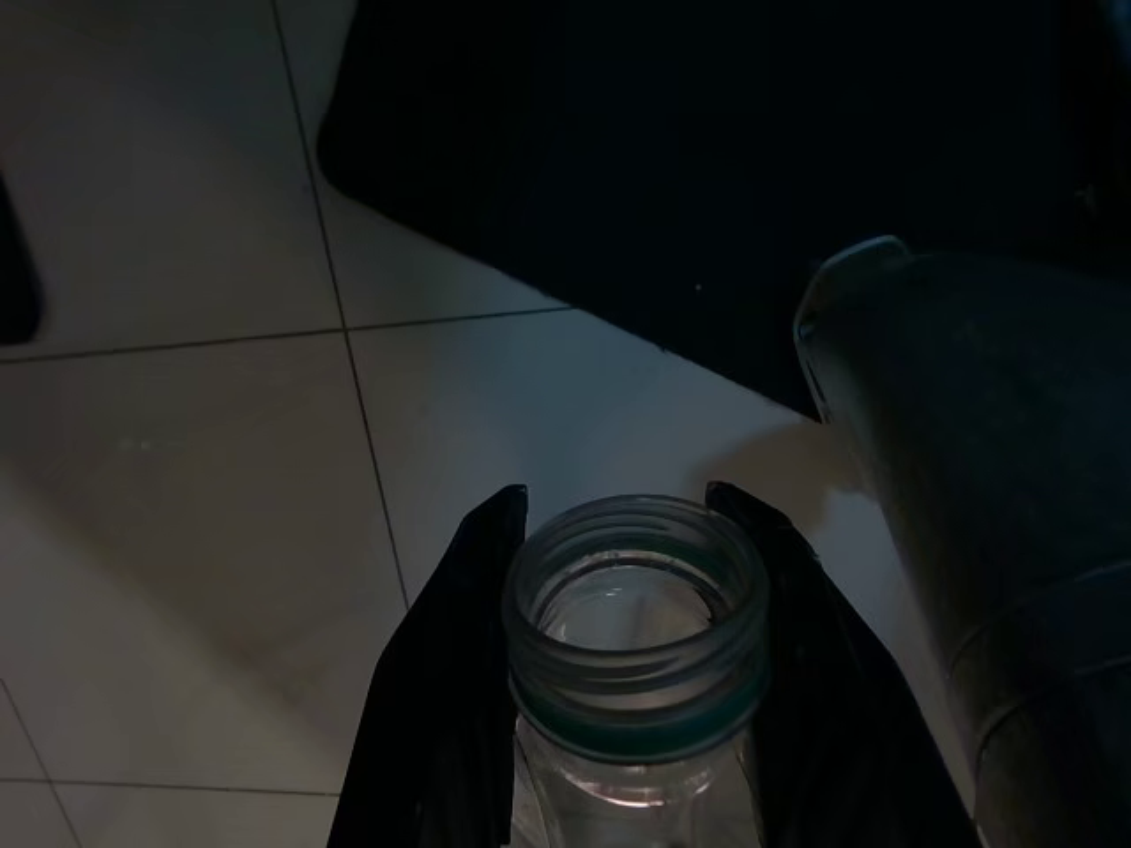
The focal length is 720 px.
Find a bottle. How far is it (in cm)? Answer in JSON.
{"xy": [654, 566], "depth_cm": 9.1}
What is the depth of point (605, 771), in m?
0.08
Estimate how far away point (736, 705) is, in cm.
7.2
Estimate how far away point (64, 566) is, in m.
0.87
